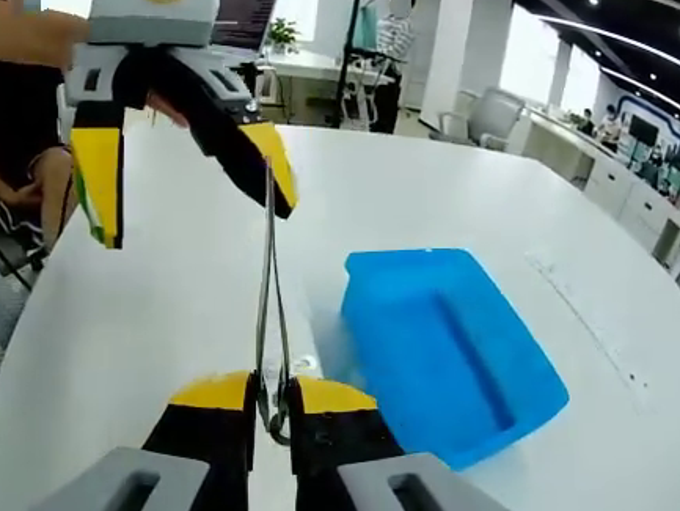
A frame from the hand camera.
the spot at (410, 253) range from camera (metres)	0.265
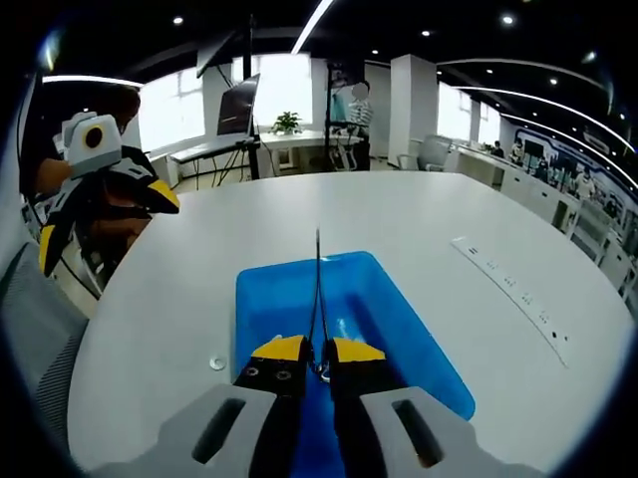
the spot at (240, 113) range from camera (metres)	0.618
